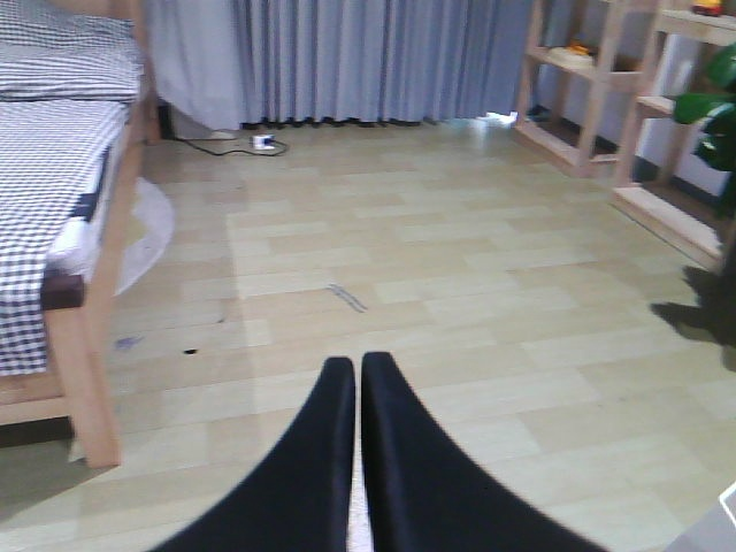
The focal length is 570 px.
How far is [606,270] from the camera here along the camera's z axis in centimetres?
202.3

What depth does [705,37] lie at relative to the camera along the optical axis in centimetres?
199.2

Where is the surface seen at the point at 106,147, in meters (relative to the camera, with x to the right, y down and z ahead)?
(-0.657, -0.274, 1.505)

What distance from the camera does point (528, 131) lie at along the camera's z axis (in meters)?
3.16

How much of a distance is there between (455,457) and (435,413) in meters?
1.36

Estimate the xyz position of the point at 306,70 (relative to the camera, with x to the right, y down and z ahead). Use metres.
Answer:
(-0.271, -0.998, 3.136)

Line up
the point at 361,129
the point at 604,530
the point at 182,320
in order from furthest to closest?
the point at 361,129, the point at 182,320, the point at 604,530

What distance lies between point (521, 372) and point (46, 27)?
223.9cm

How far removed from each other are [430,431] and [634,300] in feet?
6.55

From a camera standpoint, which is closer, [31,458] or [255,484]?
[255,484]

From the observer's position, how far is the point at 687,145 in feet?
8.12

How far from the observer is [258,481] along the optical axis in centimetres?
7.3

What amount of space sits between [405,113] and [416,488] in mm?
3406

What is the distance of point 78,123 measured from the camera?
1608 mm

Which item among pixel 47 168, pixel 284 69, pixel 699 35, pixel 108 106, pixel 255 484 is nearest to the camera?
pixel 255 484

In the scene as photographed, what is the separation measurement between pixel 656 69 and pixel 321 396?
2.66 m

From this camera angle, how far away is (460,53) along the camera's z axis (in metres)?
3.25

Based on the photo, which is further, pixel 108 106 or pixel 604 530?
pixel 108 106

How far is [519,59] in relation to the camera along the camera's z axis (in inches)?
131.47

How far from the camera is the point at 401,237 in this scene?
2.16 m

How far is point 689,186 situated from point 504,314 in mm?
1334

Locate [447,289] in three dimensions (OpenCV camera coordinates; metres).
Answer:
(0.303, 0.124, 1.866)

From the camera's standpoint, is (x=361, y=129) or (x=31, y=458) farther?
(x=361, y=129)
